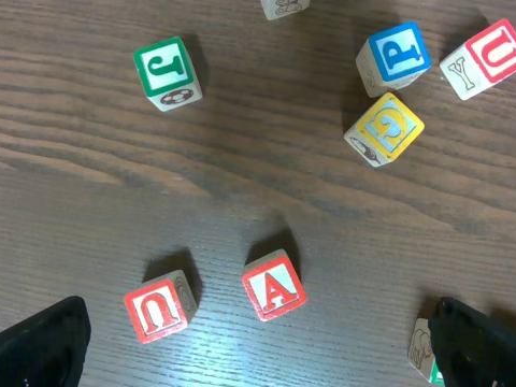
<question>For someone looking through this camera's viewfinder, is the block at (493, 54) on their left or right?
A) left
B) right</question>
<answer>B)</answer>
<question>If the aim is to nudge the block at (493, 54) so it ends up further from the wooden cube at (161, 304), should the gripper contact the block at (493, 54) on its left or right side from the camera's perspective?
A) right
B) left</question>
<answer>B)</answer>
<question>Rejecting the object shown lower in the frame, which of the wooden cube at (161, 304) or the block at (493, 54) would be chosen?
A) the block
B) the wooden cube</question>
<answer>A)</answer>
